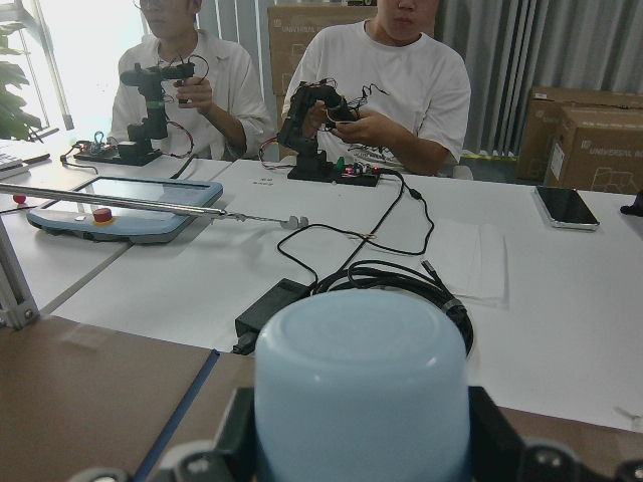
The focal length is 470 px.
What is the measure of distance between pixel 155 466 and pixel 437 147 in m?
1.16

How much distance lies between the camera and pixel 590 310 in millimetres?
629

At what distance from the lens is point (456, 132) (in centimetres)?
136.0

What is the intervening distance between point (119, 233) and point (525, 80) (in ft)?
9.22

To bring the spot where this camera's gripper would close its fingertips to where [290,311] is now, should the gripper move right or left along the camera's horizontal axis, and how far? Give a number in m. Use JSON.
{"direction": "left", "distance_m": 0.021}

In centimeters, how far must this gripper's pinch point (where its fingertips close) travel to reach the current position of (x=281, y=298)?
45.7

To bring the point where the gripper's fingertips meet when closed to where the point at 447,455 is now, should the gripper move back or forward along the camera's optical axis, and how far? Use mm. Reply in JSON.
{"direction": "back", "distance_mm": 47}

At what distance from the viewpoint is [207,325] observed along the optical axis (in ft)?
2.01

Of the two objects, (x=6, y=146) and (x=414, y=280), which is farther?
(x=6, y=146)

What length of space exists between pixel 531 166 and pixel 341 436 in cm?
300.9

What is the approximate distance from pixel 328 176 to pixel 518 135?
8.014ft

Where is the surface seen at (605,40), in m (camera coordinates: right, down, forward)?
(1.640, -1.168, 2.703)

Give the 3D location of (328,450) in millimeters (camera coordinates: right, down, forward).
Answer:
(1, 48, 106)

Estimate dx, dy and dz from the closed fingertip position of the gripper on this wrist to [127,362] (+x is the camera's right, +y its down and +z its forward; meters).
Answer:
(-0.202, 0.059, 0.291)

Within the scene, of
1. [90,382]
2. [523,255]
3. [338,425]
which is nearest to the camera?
[338,425]

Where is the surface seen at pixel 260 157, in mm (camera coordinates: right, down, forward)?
(-187, -250, 1390)

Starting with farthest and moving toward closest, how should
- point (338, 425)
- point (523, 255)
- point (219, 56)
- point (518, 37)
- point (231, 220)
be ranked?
point (518, 37) → point (219, 56) → point (231, 220) → point (523, 255) → point (338, 425)

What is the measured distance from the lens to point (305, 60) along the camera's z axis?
141.1cm

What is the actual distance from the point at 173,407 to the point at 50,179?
0.84m

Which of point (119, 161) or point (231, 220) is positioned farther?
point (119, 161)

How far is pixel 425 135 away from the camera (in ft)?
4.42

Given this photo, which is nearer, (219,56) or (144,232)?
(144,232)

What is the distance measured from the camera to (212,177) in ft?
3.44

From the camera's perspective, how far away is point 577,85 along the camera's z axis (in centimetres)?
284.6

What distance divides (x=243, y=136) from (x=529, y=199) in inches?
34.13

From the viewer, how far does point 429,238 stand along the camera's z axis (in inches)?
31.46

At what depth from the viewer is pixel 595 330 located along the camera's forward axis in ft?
1.96
